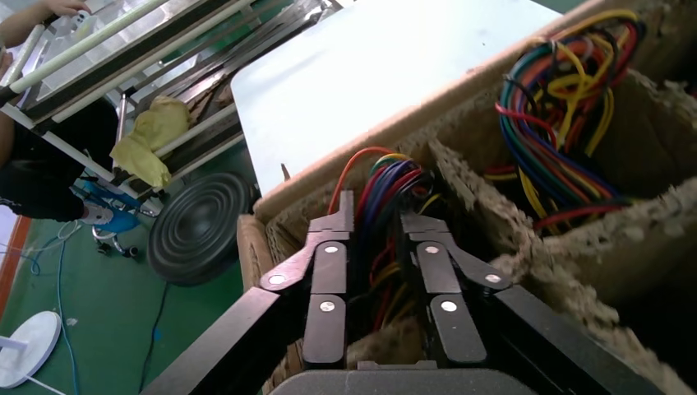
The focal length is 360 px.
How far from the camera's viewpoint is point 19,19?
138.6cm

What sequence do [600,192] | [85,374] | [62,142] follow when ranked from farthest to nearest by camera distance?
[85,374] → [62,142] → [600,192]

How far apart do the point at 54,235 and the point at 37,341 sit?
0.845 m

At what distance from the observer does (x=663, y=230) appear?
0.143 meters

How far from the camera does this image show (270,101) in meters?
0.779

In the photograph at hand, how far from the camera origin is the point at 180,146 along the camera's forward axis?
1.373m

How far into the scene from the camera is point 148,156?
51.16 inches

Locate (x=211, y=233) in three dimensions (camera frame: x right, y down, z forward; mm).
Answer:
(-349, 79, 897)

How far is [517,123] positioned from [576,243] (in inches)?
2.36

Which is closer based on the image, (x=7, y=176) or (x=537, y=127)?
(x=537, y=127)

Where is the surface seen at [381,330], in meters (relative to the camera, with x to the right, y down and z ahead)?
(0.013, 0.054, 0.151)

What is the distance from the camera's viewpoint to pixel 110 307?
1767mm

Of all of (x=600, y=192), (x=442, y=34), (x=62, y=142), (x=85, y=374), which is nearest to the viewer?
(x=600, y=192)

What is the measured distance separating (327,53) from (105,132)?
3.970 ft

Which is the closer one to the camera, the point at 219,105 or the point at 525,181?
the point at 525,181

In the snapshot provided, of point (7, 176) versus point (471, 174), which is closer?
point (471, 174)

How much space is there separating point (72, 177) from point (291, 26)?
1149 millimetres

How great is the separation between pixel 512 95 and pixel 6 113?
1399 millimetres

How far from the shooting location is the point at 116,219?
1.751m

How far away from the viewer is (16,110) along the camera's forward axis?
3.400ft

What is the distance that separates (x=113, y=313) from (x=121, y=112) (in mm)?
972

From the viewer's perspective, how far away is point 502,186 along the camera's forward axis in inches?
7.79

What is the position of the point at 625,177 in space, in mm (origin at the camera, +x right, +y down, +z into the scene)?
(158, -14, 204)
